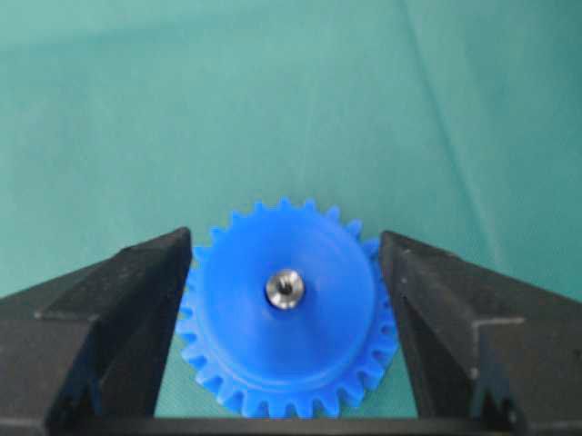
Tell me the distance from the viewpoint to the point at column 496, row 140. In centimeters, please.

Maybe 25.6 centimeters.

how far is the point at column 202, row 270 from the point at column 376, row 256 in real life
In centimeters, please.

That's roughly 6.2 centimeters.

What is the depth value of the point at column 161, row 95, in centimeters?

Around 27.5 centimeters.

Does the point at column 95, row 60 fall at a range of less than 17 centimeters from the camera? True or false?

false

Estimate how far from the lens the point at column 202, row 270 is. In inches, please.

The depth is 7.7 inches.

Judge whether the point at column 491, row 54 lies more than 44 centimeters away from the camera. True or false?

false

